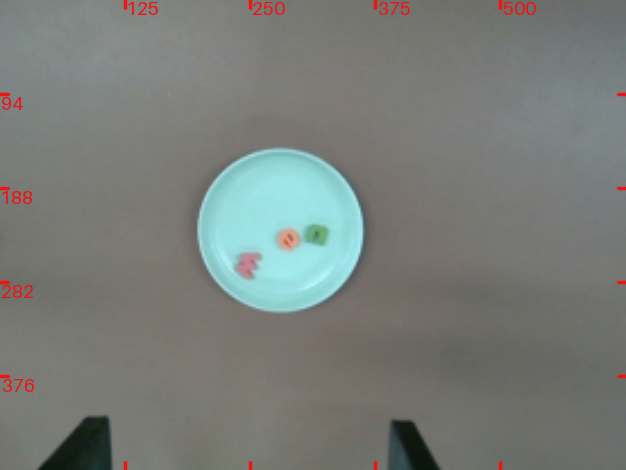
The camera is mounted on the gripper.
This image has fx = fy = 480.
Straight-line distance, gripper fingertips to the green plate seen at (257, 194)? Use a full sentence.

The separation between the fingertips and the green plate seen at (257, 194) measures 43.9 cm.

